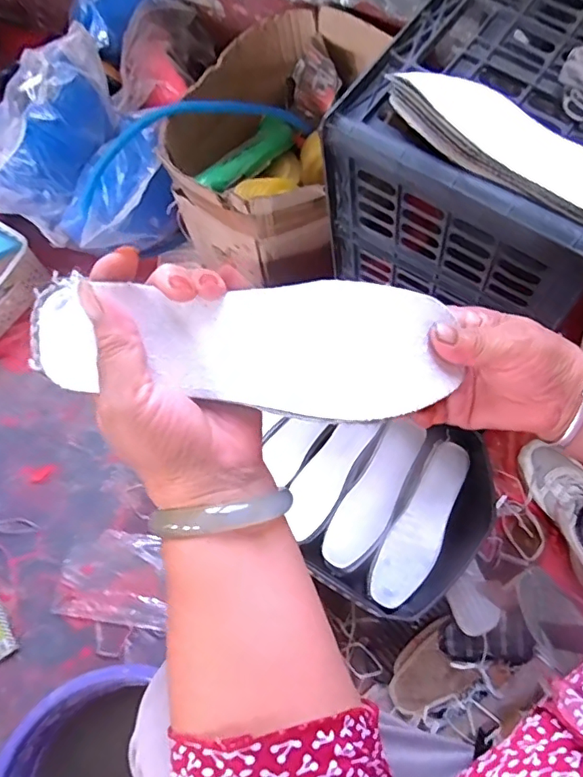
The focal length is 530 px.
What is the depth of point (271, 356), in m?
0.266
